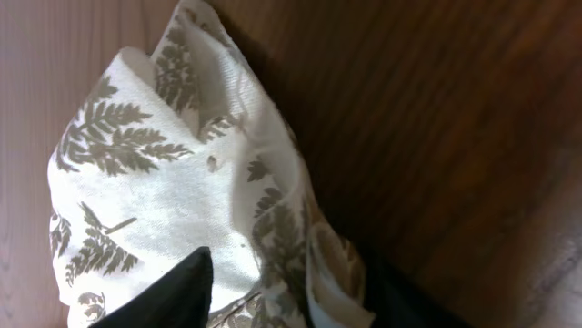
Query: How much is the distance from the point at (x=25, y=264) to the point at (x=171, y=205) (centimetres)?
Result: ~45.2 cm
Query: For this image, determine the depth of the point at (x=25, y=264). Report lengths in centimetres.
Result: ~40.7 cm
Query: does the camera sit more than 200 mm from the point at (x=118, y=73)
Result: no
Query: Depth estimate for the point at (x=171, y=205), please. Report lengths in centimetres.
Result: ~11.5 cm
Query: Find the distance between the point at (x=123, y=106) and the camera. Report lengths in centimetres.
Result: ~11.3 cm
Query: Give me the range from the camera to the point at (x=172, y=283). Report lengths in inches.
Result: ~2.7 in
